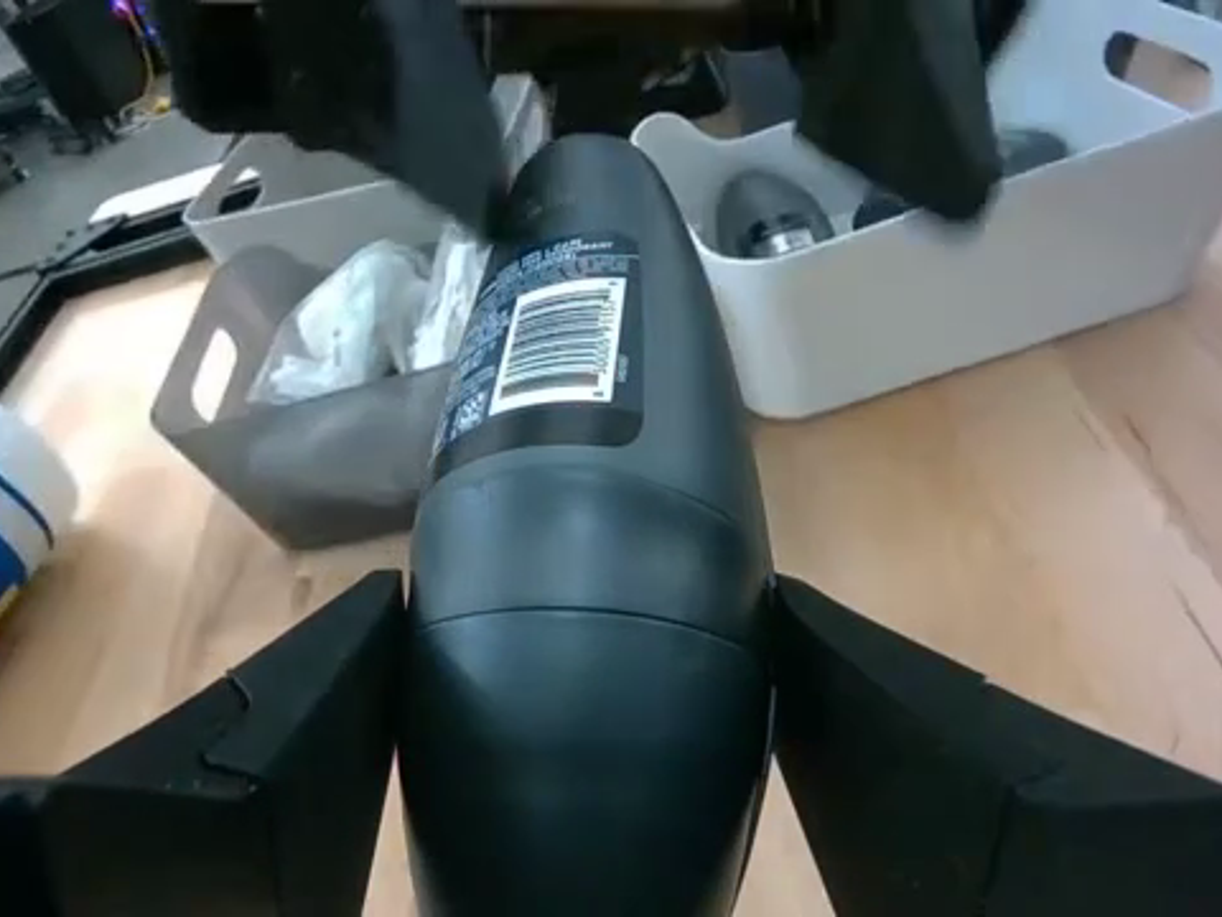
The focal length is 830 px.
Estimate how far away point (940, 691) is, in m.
0.07
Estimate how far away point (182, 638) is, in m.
0.34
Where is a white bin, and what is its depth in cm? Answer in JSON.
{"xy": [907, 301], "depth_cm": 28.4}
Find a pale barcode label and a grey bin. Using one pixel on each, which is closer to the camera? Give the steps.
Pale barcode label: at (561, 352), depth ≈ 10.2 cm
Grey bin: at (319, 462), depth ≈ 32.0 cm
Compare the depths: 10.2 < 32.0
Closer to the camera: pale barcode label
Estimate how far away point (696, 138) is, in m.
0.37
